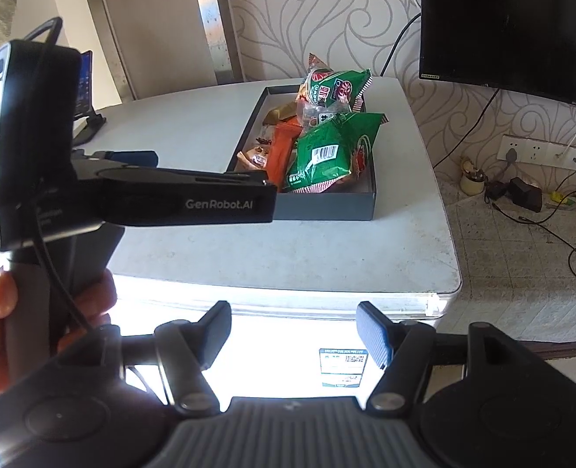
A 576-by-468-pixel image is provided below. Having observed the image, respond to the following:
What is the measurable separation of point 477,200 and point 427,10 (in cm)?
55.8

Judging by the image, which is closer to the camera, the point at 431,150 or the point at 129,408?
the point at 129,408

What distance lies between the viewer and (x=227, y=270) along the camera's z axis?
1.082 feet

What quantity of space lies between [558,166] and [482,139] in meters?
0.32

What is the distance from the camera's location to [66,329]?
5.49 inches

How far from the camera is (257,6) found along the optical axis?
639mm

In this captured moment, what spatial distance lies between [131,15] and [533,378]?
3.126 feet

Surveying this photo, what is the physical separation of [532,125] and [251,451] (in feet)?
3.33

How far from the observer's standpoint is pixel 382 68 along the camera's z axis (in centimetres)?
70.7

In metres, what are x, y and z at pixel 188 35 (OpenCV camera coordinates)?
(-0.250, -0.492, 0.670)

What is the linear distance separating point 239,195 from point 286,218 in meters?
0.20

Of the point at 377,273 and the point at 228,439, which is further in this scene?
the point at 377,273

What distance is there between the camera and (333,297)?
0.30 metres

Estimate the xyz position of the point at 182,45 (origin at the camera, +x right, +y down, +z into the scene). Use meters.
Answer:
(-0.271, -0.477, 0.694)

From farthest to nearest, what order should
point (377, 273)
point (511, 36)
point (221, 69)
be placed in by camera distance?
point (221, 69), point (511, 36), point (377, 273)

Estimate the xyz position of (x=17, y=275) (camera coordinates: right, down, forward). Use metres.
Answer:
(-0.125, 0.020, 0.111)

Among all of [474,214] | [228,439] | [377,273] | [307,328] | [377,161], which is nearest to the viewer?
[228,439]

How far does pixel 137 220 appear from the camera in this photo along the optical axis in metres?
0.13

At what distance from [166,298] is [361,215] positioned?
0.772 feet

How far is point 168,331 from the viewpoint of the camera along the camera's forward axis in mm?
86

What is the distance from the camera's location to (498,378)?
5.5 cm

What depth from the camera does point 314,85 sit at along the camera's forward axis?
45.8 centimetres

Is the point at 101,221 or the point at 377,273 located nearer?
the point at 101,221
